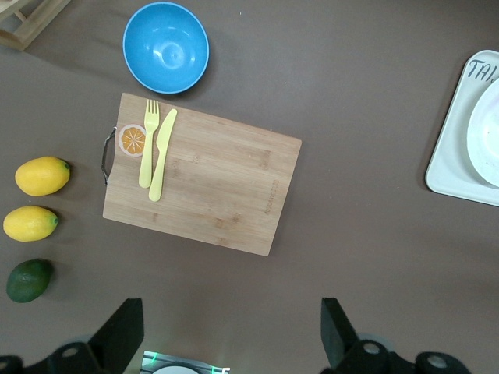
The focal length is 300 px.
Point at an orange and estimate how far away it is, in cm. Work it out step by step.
Position in the image: (132, 134)
Opposite edges: (131, 125), (131, 155)
Span in pixels = 155 − 125 = 30 px
Real span ≈ 5.4 cm
Distance from the camera = focal length × real span ÷ span in pixels = 300 × 5.4 ÷ 30 = 54.0 cm
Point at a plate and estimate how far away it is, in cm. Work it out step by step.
Position in the image: (482, 140)
Opposite edges: (483, 93), (483, 178)
Span in pixels = 178 − 93 = 85 px
Real span ≈ 15.9 cm
Distance from the camera = focal length × real span ÷ span in pixels = 300 × 15.9 ÷ 85 = 56.1 cm
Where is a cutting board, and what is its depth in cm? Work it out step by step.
Position in the image: (229, 167)
Opposite edges: (114, 154), (285, 199)
Span in pixels = √((285 − 114)² + (199 − 154)²) = 177 px
Real span ≈ 32.6 cm
Distance from the camera = focal length × real span ÷ span in pixels = 300 × 32.6 ÷ 177 = 55.3 cm
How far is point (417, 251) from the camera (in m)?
0.621
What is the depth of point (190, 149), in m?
0.551
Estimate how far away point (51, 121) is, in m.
0.544
